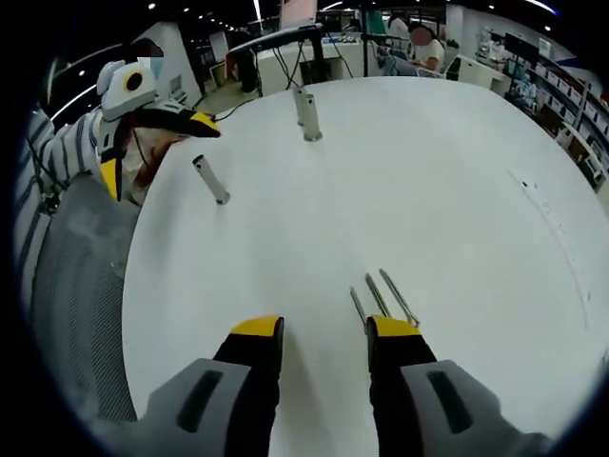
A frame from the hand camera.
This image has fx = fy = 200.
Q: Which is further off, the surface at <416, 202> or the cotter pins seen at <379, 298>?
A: surface at <416, 202>
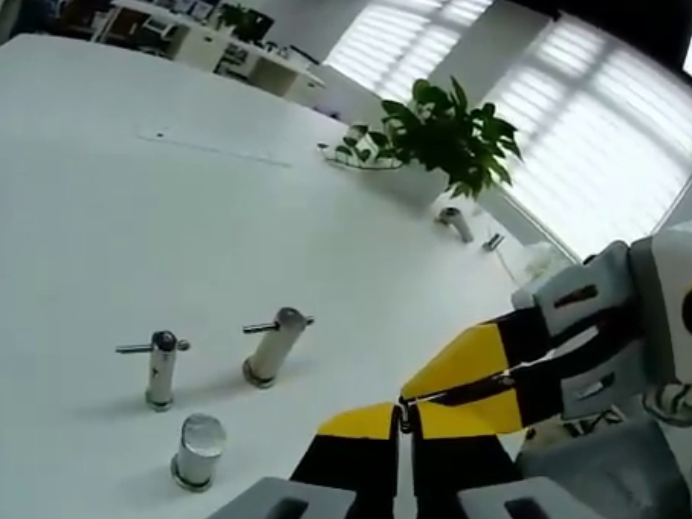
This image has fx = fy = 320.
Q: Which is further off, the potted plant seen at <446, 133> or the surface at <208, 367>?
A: potted plant seen at <446, 133>
